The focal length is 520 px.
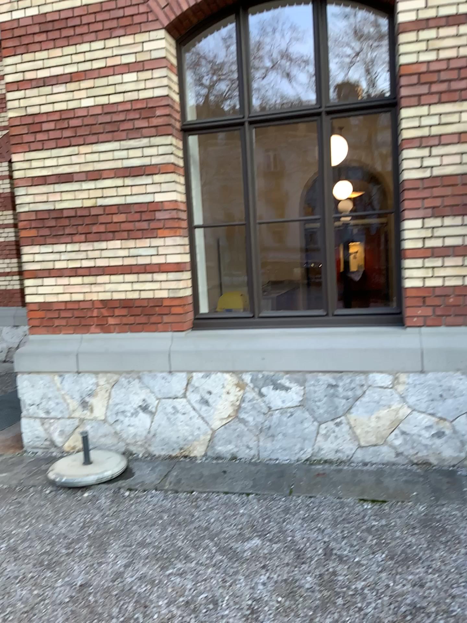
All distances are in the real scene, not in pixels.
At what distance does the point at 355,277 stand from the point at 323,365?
77 centimetres

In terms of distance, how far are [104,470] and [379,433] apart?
2.07 meters

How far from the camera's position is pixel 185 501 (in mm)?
3455

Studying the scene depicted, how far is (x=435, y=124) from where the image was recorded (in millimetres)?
3598

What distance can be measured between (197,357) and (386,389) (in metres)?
1.45

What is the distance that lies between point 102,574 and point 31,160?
128 inches

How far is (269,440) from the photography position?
4008 millimetres

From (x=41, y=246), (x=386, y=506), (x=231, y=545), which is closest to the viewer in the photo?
(x=231, y=545)

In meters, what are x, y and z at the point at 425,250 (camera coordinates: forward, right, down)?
(3.70, 1.39, -0.39)

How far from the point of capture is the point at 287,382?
3912mm

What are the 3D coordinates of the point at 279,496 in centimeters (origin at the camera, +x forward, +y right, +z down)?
(345, 32, 129)

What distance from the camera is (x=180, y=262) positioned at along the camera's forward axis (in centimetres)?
423

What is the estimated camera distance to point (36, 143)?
4309 mm

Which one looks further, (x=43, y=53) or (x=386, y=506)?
(x=43, y=53)

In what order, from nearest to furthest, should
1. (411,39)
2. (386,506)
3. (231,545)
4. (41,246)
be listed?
(231,545) < (386,506) < (411,39) < (41,246)

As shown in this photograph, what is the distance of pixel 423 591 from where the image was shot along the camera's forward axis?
240 cm

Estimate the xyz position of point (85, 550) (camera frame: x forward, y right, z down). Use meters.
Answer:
(2.94, -0.84, 1.40)

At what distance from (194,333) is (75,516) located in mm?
1569

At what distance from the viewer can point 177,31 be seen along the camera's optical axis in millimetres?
4023

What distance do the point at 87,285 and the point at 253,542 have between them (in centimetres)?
248

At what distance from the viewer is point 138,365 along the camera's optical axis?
4.19 metres

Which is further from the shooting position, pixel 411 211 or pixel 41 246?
pixel 41 246
